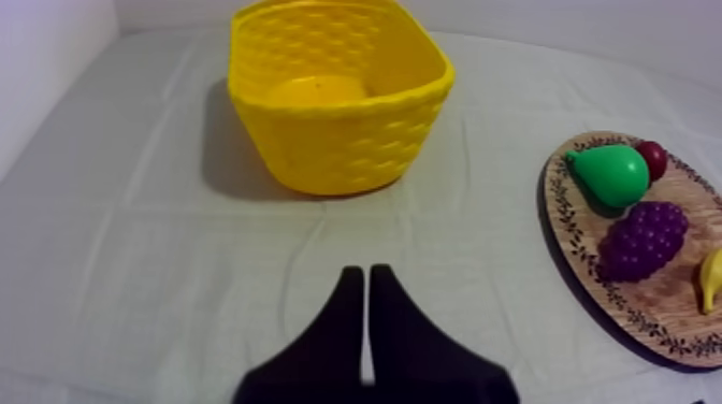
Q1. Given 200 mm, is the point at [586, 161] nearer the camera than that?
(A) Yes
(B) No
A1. (B)

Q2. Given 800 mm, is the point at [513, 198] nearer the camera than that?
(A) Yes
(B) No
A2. (A)

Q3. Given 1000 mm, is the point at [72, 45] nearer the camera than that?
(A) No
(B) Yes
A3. (B)

